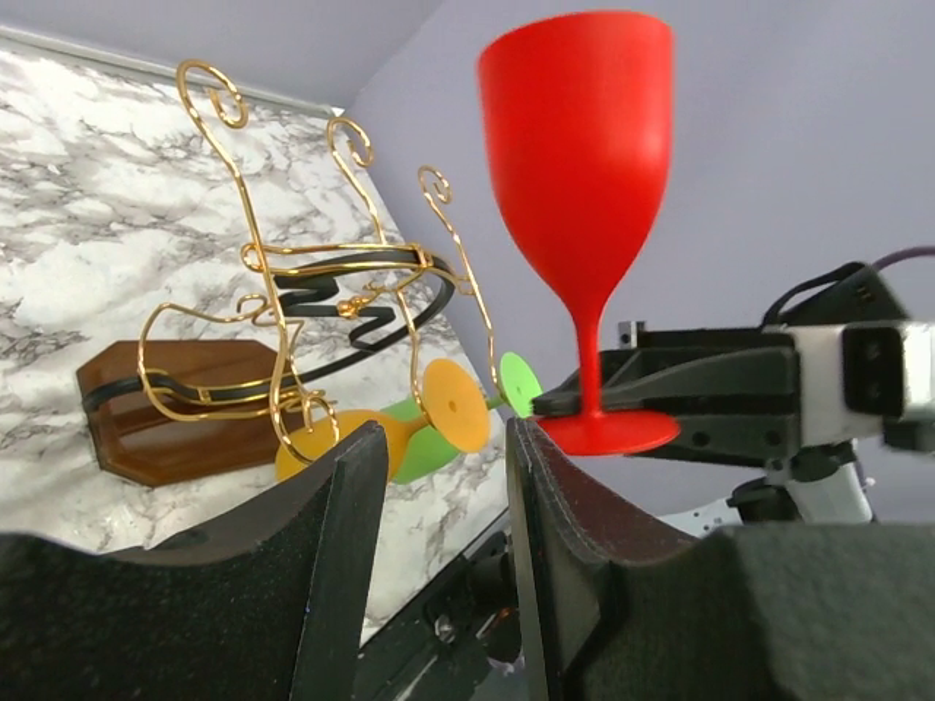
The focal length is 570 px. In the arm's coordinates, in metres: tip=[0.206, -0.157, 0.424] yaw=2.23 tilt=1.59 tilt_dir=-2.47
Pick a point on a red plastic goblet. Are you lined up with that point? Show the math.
Red plastic goblet: pixel (576, 86)
Spot straight below the gripper: left of the picture
Gap right in the picture ~ 0.005 m
Gap up in the picture ~ 0.122 m
Picture right, in the arm's axes = (cos(yaw), sin(yaw)) = (cos(2.23), sin(2.23)) = (-0.612, 0.790)
Picture up, in the arm's axes = (-sin(yaw), cos(yaw)) = (-0.790, -0.612)
Move = gap right * picture right + gap up * picture up = 0.005 * (-0.612, 0.790) + 0.122 * (-0.790, -0.612) = (-0.099, -0.071) m
New position = tip + move = (0.206, -0.157) + (-0.099, -0.071) = (0.107, -0.228) m
Length of the move = sqrt((-0.099)**2 + (-0.071)**2) = 0.122 m
Lined up (within 0.02 m)? 0.122 >= 0.02, so no
